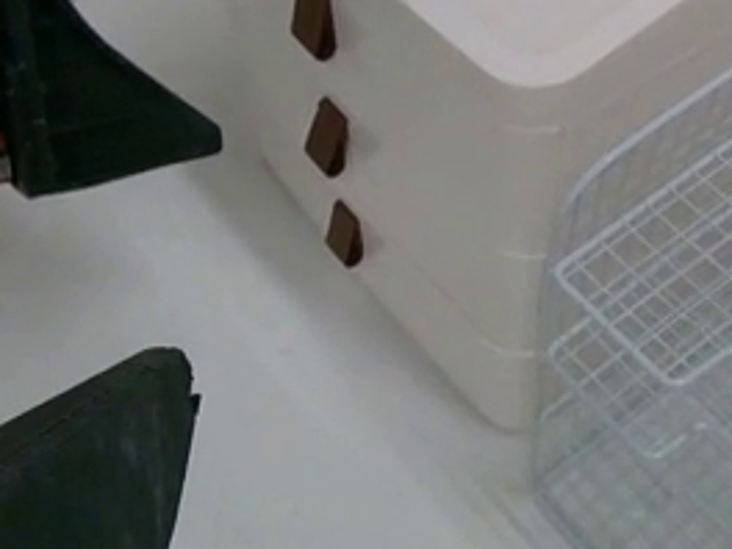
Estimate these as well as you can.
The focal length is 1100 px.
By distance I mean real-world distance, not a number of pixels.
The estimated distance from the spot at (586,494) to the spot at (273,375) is 0.179m.
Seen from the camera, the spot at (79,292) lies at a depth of 0.648m.
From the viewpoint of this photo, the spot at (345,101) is 0.505m away.
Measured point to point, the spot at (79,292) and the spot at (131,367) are 0.526m apart.
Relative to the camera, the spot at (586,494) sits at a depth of 0.546m.
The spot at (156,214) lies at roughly 0.675m from the camera.
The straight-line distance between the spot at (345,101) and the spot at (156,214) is 0.209m.
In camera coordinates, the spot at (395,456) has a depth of 0.571m.
